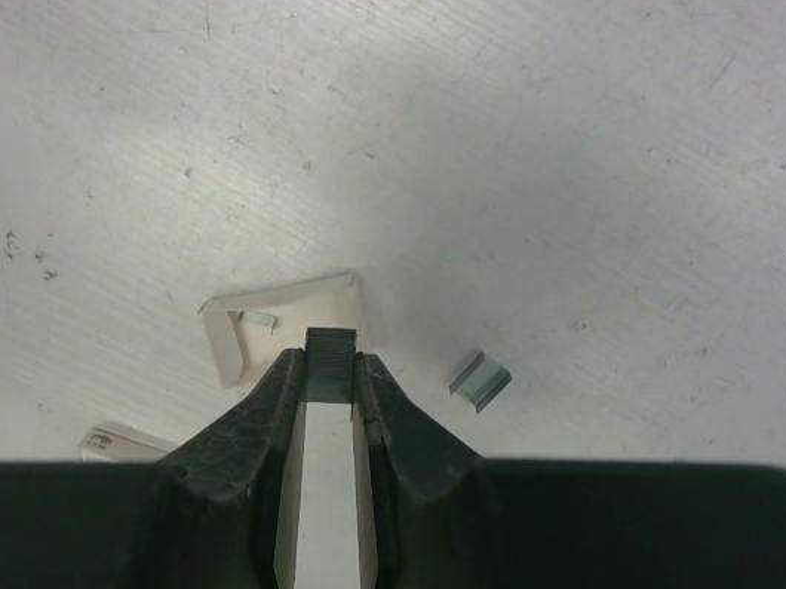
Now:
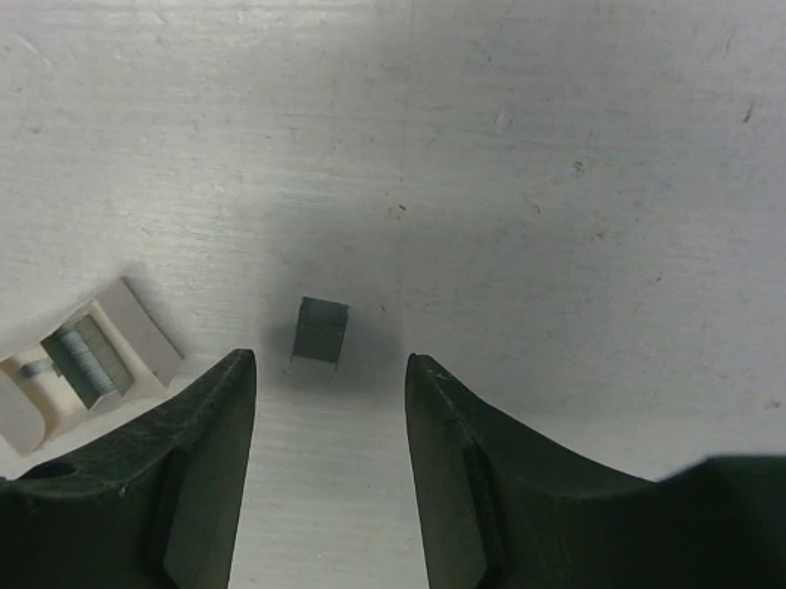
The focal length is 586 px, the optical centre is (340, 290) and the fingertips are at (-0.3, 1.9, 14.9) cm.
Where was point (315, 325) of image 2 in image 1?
[477, 374]
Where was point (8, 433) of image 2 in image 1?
[219, 365]
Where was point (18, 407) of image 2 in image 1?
[230, 344]
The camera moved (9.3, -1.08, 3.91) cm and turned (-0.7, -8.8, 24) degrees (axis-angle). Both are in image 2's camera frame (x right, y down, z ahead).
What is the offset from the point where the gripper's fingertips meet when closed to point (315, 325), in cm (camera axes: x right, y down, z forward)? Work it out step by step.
In image 1: (477, 374)
Lens distortion: small
Corrected for the turn = (477, 374) rotated by (0.7, 8.8, -24) degrees = (596, 286)
Shift in x = 596 − 315 = 281 px
Pixels from centre = 596 − 340 = 256 px
Depth = (focal length × move right − pixels from centre × move ahead) / shift = (586 × 9.3 − 256 × 3.91) / 281 = (5449.8 − 1000.96) / 281 = 4448.84 / 281 = 15.8 cm
Right of the camera = (x − centre x) × depth / focal length = (315 − 340) × 15.8 / 586 = -0.7 cm
Down from the camera = (y − centre y) × depth / focal length = (325 − 290) × 15.8 / 586 = 0.9 cm
Offset = (right, down, depth) − fingertips = (-0.7, 0.9, 15.8) − (-0.3, 1.9, 14.9) = (-0.4, -1.0, 0.9) cm
Between the fingers? maybe
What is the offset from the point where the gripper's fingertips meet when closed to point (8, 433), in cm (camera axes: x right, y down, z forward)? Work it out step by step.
In image 1: (219, 365)
Lens distortion: small
Corrected for the turn = (219, 365) rotated by (0.7, 8.8, -24) degrees = (347, 380)
Shift in x = 347 − 8 = 339 px
Pixels from centre = 347 − 340 = 7 px
Depth = (focal length × move right − pixels from centre × move ahead) / shift = (586 × 9.3 − 7 × 3.91) / 339 = (5449.8 − 27.37) / 339 = 5422.43 / 339 = 16.0 cm
Right of the camera ≈ -9.2 cm
Down from the camera ≈ 4.0 cm
Offset = (right, down, depth) − fingertips = (-9.2, 4.0, 16.0) − (-0.3, 1.9, 14.9) = (-8.9, 2.1, 1.1) cm
Between the fingers? no
